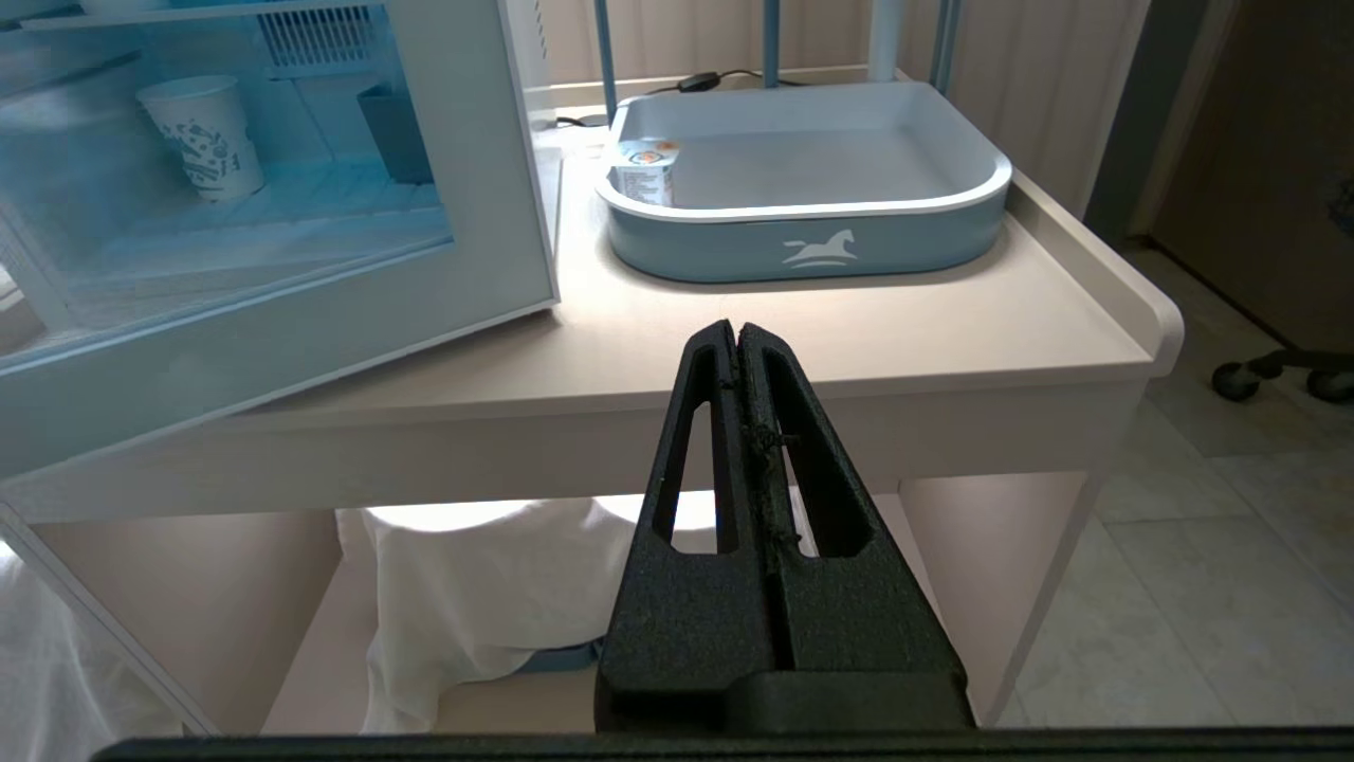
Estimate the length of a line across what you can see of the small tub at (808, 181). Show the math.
True size ≈ 32.5 cm
Opposite edges: (600, 193), (1012, 170)
Size in pixels = √((1012 − 600)² + (193 − 170)²) = 413 px
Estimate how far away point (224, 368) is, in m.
0.427
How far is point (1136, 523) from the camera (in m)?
1.386
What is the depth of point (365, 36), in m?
0.602
